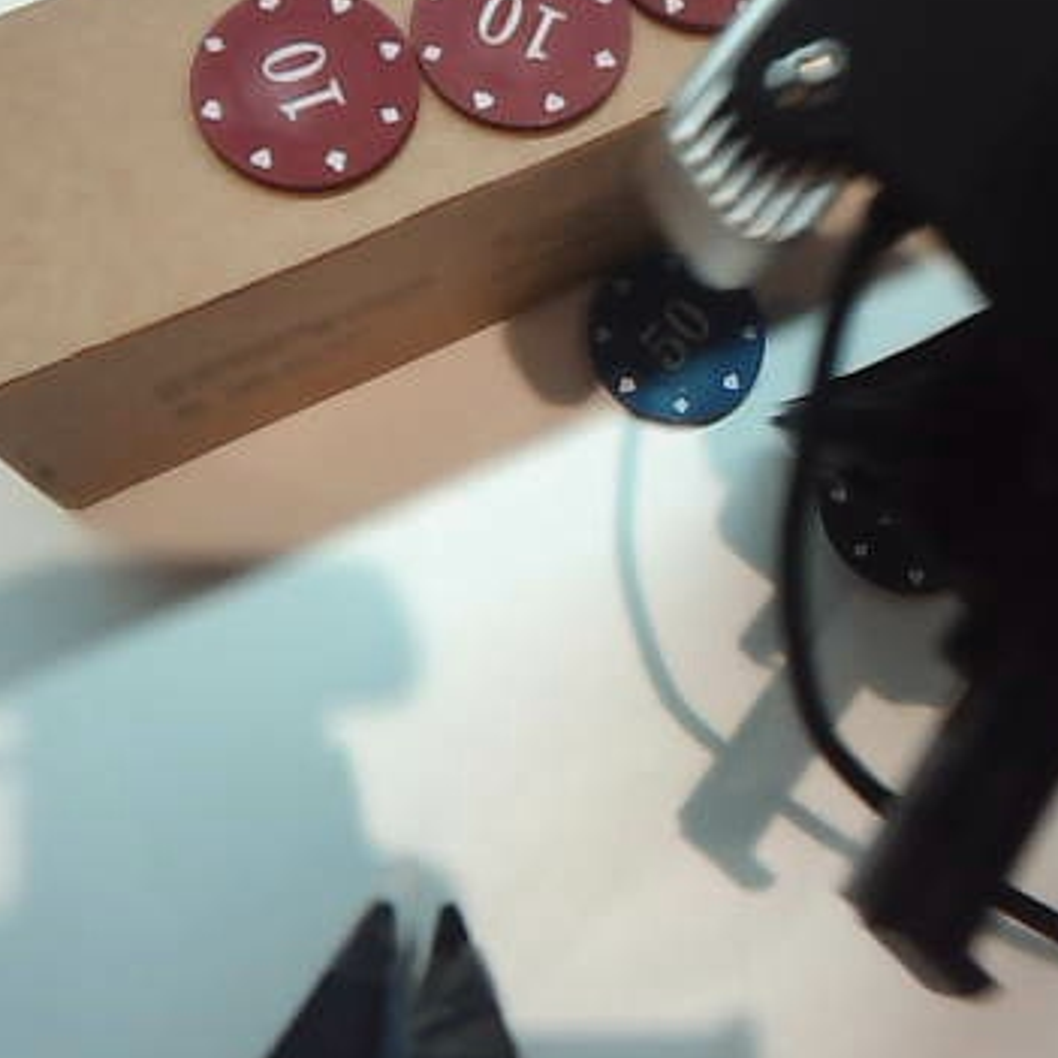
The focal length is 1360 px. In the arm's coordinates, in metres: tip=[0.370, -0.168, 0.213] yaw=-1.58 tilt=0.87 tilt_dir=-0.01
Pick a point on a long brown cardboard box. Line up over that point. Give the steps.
Long brown cardboard box: pixel (125, 227)
Spot straight below the gripper: (477, 941)
Gap right in the image ≈ -0.061 m
Gap up in the image ≈ 0.109 m
Image right, in the arm's axes = (cos(yaw), sin(yaw)) = (cos(-1.58), sin(-1.58)) = (-0.009, -1.000)
Image up, in the arm's axes = (-sin(yaw), cos(yaw)) = (1.000, -0.009)
Move = gap right * image right + gap up * image up = -0.061 * (-0.009, -1.000) + 0.109 * (1.000, -0.009) = (0.110, 0.060) m
New position = tip + move = (0.370, -0.168) + (0.110, 0.060) = (0.480, -0.108) m
Distance to move = sqrt(0.110^2 + 0.060^2) = 0.125 m
Already lined up (within 0.02 m)? 0.125 >= 0.02, so no
